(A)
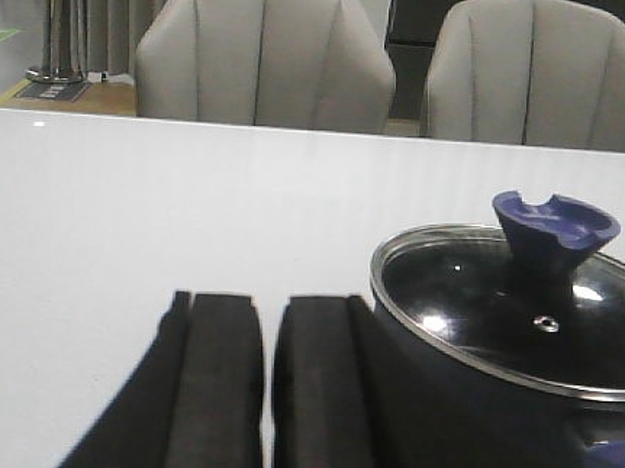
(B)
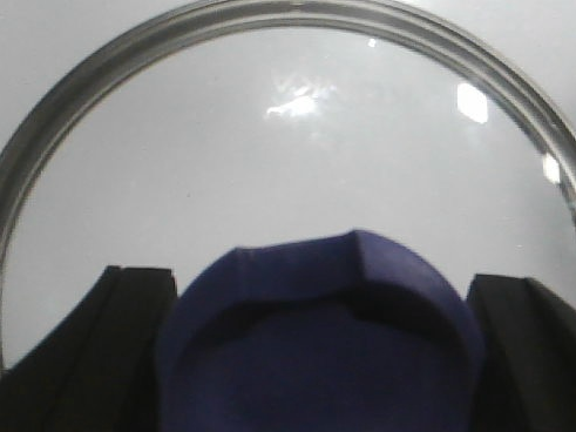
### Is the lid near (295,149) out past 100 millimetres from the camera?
Yes.

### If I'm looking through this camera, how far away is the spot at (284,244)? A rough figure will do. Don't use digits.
Ninety-five millimetres.

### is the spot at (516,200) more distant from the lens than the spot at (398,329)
Yes.

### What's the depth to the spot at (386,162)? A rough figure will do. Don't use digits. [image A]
Eight hundred thirty-two millimetres.

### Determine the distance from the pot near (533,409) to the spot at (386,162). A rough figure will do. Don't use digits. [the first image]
Five hundred thirty-eight millimetres.

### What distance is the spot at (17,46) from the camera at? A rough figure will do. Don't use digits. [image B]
Three hundred thirty-six millimetres.

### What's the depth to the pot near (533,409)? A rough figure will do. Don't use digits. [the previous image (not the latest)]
Three hundred eighteen millimetres.

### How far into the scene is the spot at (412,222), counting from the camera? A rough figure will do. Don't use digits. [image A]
Six hundred eighty-four millimetres.

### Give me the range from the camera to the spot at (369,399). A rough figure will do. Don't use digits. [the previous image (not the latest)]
Ninety-two millimetres.

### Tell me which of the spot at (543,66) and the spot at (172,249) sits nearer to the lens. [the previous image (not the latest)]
The spot at (172,249).

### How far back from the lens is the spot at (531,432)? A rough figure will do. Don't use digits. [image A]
Three hundred twenty-three millimetres.

